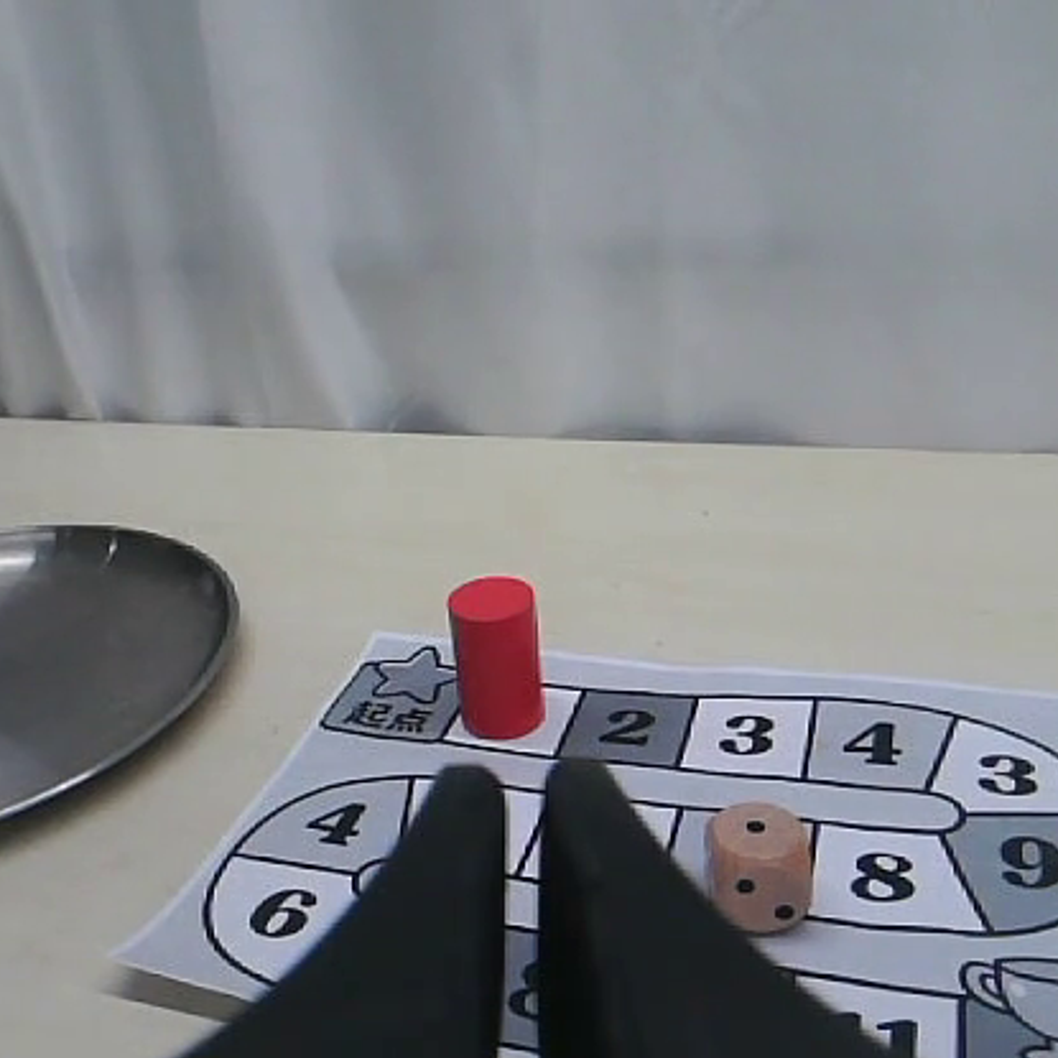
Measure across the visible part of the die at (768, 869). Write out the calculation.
Actual span ≈ 3.3 cm
Edges: (704, 869), (811, 869)
Span in the image = 811 − 704 = 107 px
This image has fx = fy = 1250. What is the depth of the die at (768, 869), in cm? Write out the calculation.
Depth = focal length × actual span ÷ span in the image = 1250 × 3.3 ÷ 107 = 38.6 cm
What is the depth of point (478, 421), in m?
0.786
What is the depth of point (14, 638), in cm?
59.6
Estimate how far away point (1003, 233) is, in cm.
64.2
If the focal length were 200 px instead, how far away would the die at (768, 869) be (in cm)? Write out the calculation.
Depth = focal length × actual span ÷ span in the image = 200 × 3.3 ÷ 107 = 6.2 cm
